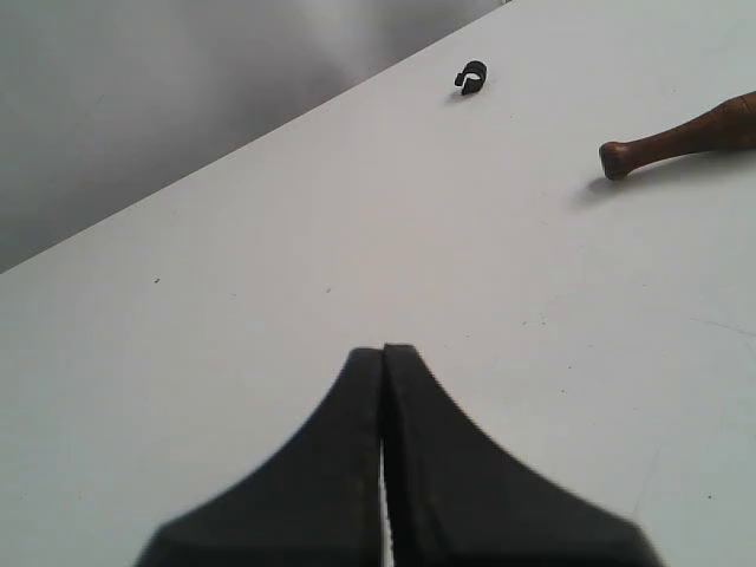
Question: My fingers vs the black clip at <471, 79>: how far apart, left to right? Answer in millimetres.
Answer: 84 millimeters to the right.

Question: What's the approach-axis offset to the black clip at <471, 79> from the fingertips? Answer in millimetres.
Answer: 440 millimeters.

Question: How far does the hand need to go straight ahead to be even with the pestle at <679, 138>? Answer in millimetres.
Answer: 232 millimeters.

Question: How do I reposition the tool tip sideways and up or down so it's aimed at the pestle at <679, 138>? Answer in millimetres.
Answer: 169 millimeters to the right, then 18 millimeters up.

